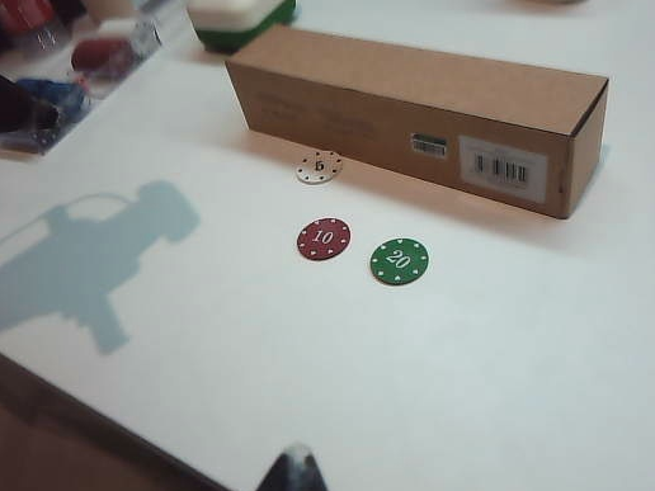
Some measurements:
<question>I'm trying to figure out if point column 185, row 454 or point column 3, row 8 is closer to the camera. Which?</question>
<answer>It's point column 185, row 454.</answer>
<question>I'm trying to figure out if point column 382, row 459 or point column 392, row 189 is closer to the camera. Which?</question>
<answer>It's point column 382, row 459.</answer>
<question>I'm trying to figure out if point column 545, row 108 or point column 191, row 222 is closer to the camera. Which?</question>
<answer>It's point column 545, row 108.</answer>
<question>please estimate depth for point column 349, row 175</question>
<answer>The camera is 0.449 m from point column 349, row 175.</answer>
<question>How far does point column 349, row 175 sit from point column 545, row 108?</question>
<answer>~0.158 m</answer>
